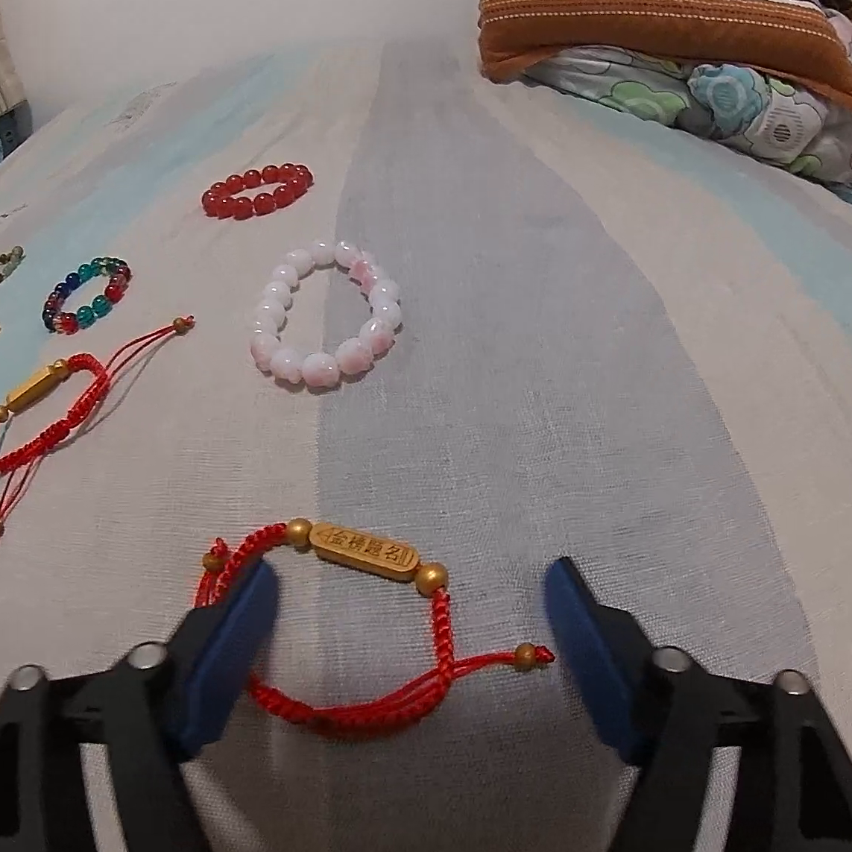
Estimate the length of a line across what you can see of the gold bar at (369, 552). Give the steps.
Real size ≈ 2.9 cm
Edge pixels: (309, 535), (417, 567)
Size in the image = √((417 − 309)² + (567 − 535)²) = 113 px
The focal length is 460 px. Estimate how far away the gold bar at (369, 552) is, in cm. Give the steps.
Depth = focal length × real size / size in the image = 460 × 2.9 / 113 = 11.8 cm
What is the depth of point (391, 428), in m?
0.142
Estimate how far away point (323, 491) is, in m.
0.130
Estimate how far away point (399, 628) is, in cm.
10.7
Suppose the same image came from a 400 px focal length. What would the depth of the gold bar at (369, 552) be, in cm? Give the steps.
Depth = focal length × real size / size in the image = 400 × 2.9 / 113 = 10.3 cm
